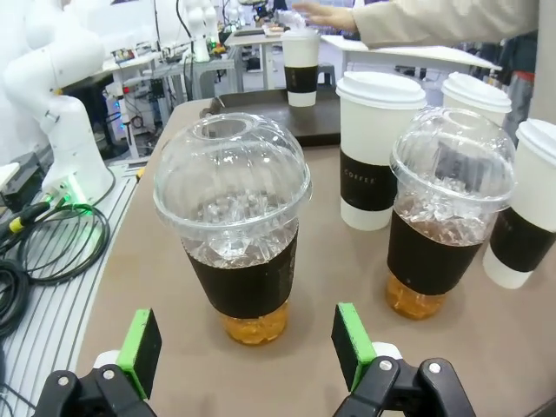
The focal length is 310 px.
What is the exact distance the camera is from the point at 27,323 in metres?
0.405

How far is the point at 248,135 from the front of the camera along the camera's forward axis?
0.153 metres

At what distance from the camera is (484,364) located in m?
0.209

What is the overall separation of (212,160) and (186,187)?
1.9 cm

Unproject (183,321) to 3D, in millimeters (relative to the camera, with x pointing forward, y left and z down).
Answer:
(269, 87, 96)

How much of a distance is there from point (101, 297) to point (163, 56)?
244.3 centimetres

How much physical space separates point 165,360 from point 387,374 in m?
0.215

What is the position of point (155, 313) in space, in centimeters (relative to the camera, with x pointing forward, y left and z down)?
(27.6, 11.7, 9.3)

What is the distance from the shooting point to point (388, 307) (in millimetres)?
271

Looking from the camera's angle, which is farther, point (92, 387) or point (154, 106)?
point (154, 106)

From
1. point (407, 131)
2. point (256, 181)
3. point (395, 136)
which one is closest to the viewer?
point (256, 181)

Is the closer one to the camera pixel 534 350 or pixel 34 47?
pixel 534 350

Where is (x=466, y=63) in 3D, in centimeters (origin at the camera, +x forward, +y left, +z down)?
(159.7, -120.5, -97.9)

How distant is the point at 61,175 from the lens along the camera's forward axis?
0.606 metres

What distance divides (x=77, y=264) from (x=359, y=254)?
0.517 meters

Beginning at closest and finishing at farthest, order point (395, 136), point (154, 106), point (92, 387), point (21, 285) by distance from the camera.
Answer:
point (92, 387), point (395, 136), point (21, 285), point (154, 106)

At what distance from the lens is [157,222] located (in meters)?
0.384

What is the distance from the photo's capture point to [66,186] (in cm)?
61.4

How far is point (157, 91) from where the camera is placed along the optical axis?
2135mm

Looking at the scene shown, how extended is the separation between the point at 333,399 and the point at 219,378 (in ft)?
0.297

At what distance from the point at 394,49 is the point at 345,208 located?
5.481ft

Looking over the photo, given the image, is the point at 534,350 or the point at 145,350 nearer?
the point at 145,350

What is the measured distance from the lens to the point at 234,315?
20.9 centimetres
